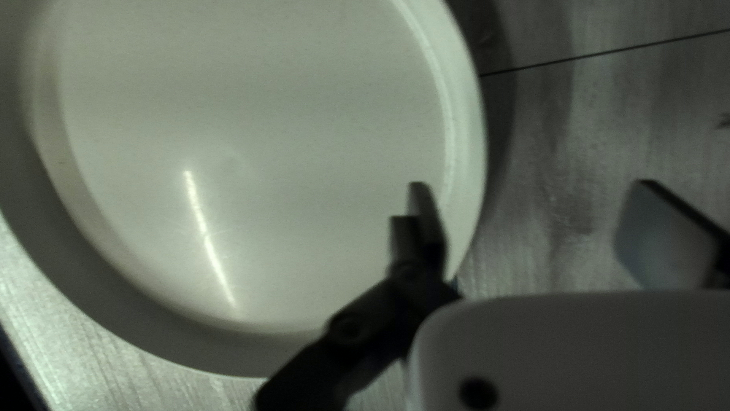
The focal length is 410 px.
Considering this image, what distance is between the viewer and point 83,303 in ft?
0.77

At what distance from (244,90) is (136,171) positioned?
0.260 feet

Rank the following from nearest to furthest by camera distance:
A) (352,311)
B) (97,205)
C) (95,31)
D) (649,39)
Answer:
(352,311)
(649,39)
(95,31)
(97,205)

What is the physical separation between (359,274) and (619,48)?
0.543ft

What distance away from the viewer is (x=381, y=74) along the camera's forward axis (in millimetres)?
190

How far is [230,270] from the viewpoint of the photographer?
0.786 feet

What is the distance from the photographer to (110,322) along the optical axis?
0.786 feet

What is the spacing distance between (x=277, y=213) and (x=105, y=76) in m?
0.11

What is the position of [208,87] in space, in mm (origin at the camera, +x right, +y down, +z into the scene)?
(-75, -57, 203)

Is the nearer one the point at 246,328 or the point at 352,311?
the point at 352,311

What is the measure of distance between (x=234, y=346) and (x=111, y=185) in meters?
0.12

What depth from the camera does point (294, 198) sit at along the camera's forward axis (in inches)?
8.63

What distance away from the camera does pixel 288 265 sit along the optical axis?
9.23 inches

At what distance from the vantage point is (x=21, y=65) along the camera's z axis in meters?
0.20

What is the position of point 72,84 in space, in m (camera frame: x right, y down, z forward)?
(-0.148, -0.061, 0.210)

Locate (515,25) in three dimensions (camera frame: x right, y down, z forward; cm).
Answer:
(6.9, -7.8, 18.1)

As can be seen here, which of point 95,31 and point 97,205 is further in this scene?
point 97,205

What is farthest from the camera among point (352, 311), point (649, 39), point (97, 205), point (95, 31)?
point (97, 205)

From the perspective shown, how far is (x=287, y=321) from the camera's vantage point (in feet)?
0.81

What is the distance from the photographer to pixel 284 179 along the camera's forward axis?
0.22 meters

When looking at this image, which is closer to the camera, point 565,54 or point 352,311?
point 352,311

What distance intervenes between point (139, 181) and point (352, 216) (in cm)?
11.9

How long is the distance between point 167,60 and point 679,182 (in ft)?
0.84
